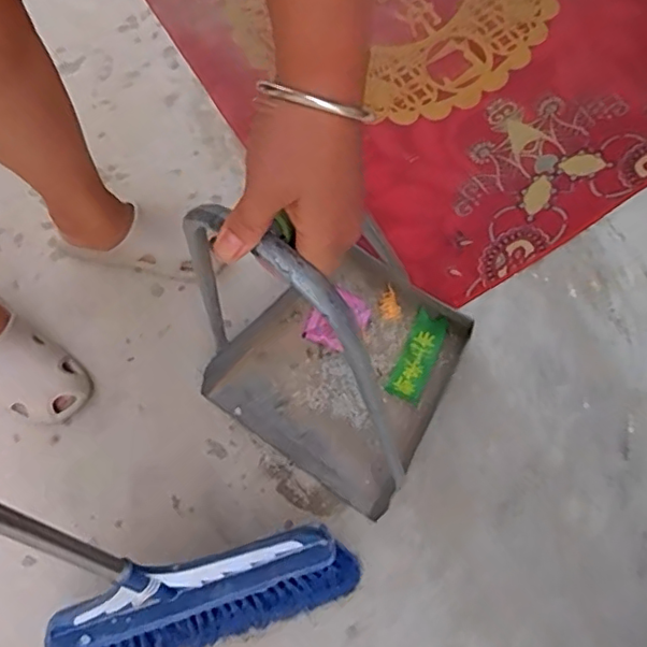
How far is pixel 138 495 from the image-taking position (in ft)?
2.877

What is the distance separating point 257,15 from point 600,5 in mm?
631

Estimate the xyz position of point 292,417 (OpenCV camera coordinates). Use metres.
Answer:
(-0.044, 0.136, 0.899)

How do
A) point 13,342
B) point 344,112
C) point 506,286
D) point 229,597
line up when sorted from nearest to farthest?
point 344,112
point 229,597
point 13,342
point 506,286

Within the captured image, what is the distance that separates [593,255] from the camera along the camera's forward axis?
3.287 ft

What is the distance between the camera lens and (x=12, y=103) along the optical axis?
0.662 m

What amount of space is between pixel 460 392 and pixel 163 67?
74.5cm

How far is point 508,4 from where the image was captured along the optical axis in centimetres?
109.4

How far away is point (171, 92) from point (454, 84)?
49.0 cm

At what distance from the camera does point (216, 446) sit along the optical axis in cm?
89.7

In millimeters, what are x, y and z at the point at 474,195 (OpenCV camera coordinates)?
(252, -214, 1034)

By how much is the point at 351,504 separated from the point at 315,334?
0.249 meters

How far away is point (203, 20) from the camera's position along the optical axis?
42.83 inches

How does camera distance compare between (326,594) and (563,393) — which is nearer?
(326,594)

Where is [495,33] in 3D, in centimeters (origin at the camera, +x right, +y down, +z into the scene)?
(30.4, -51.0, 109.2)

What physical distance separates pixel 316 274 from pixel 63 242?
2.482ft

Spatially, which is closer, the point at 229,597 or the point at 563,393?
the point at 229,597

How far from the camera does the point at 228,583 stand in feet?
2.250

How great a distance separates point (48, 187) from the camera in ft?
2.621

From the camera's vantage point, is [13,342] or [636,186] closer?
[13,342]

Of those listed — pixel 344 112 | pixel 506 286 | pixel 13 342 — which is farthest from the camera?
pixel 506 286

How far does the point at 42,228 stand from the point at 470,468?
0.761 meters

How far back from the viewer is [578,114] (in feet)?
3.426
